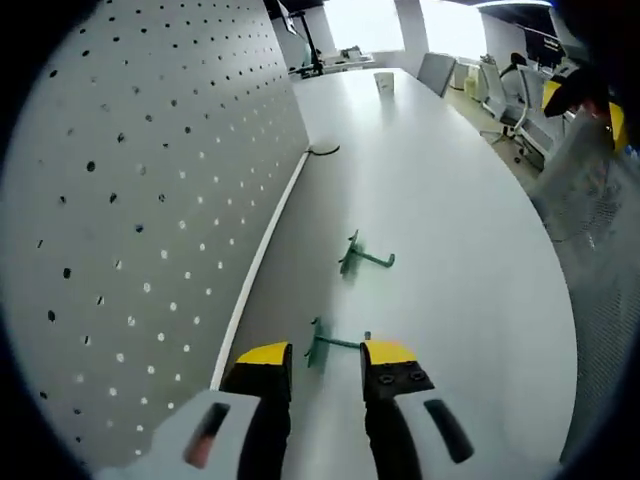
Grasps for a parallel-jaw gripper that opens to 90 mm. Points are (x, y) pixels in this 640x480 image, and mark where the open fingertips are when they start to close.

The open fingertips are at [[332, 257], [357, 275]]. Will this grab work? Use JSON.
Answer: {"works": true}

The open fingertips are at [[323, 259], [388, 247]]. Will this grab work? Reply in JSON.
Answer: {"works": true}

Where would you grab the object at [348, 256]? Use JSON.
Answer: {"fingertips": [[332, 296], [372, 225]]}

